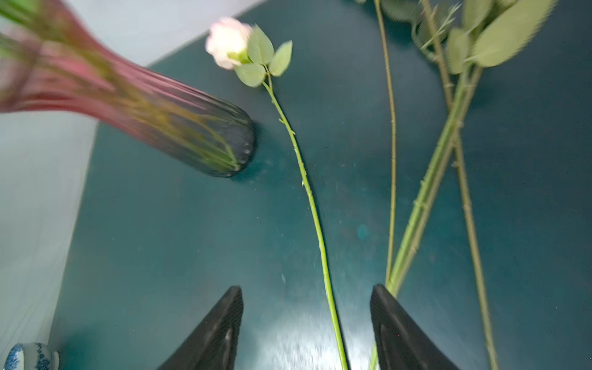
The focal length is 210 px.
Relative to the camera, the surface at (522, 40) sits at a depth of 15.9 cm.
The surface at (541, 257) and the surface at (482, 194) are 5.5 cm apart.
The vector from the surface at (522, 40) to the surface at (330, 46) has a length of 19.6 cm.
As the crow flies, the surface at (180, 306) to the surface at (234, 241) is 13.6 cm.
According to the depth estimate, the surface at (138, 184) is 43.8 cm from the camera.
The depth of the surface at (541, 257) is 15.7 cm.
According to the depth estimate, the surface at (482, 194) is 18.0 cm from the camera.
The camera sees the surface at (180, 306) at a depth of 31.5 cm.
